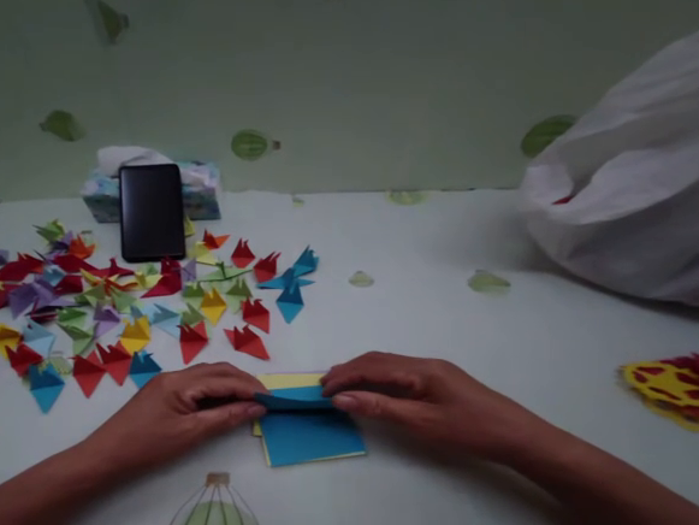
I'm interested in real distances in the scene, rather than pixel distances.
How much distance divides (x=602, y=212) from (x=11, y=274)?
601 mm

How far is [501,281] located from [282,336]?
259 millimetres

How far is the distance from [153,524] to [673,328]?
0.499 metres

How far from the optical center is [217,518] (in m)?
0.188

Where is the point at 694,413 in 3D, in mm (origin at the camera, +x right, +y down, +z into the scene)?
(260, 157, 331)

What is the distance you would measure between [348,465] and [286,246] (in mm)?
350

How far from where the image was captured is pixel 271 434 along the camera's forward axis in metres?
0.244

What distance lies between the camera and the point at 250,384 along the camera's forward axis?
25.0 cm

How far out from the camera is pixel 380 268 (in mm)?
469

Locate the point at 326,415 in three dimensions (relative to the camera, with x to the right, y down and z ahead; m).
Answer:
(-0.015, 0.153, 0.265)

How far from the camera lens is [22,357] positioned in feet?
0.897

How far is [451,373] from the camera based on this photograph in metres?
0.235

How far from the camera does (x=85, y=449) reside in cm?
16.9

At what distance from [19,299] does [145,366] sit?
191mm

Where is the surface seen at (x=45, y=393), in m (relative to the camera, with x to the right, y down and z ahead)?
(-0.257, 0.140, 0.247)

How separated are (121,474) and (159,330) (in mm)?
186

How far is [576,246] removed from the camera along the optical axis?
1.537 feet

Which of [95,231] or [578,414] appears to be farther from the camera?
[95,231]

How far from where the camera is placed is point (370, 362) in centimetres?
26.7
